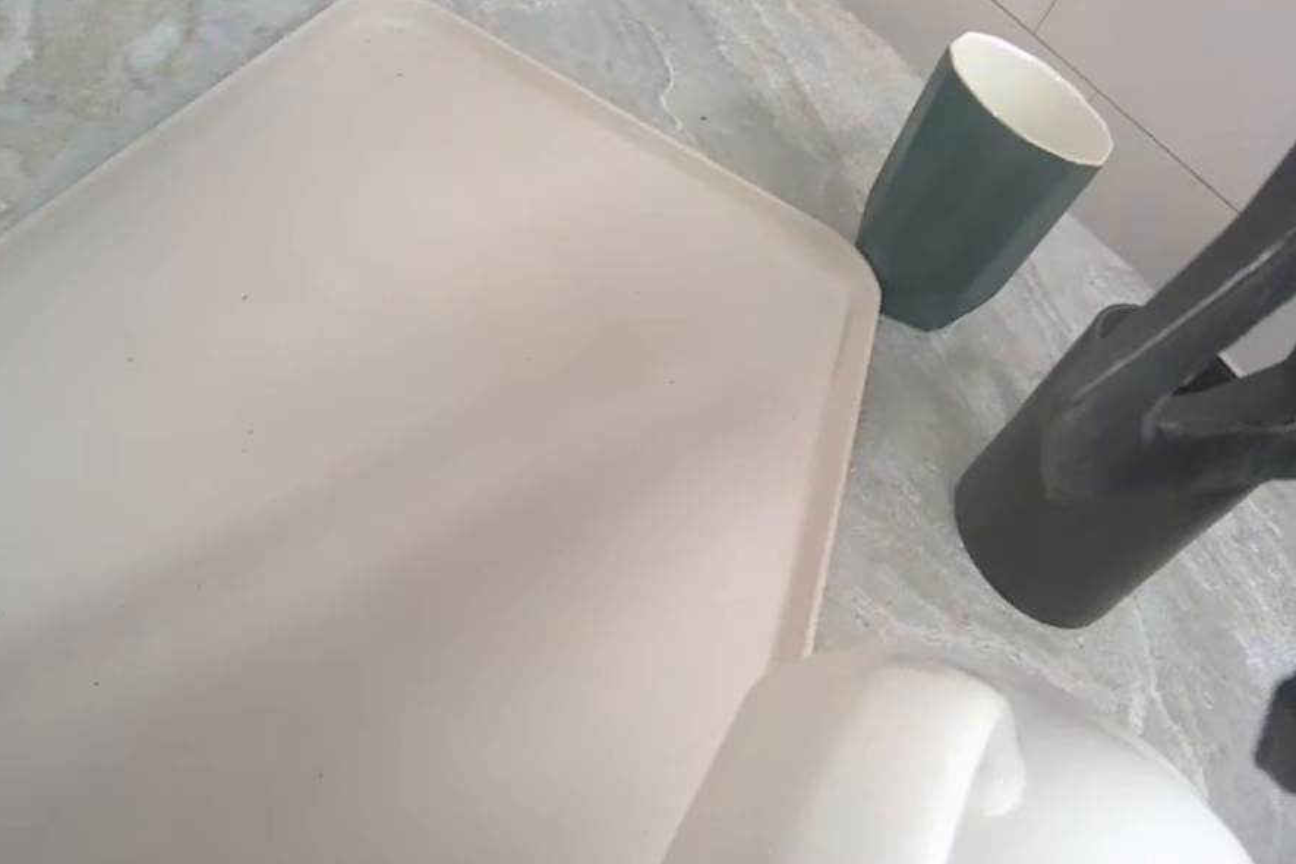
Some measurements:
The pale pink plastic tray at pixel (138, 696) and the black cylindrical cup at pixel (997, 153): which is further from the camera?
black cylindrical cup
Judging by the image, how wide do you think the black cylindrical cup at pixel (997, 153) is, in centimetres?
7.5
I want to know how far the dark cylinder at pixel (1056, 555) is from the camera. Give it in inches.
14.8
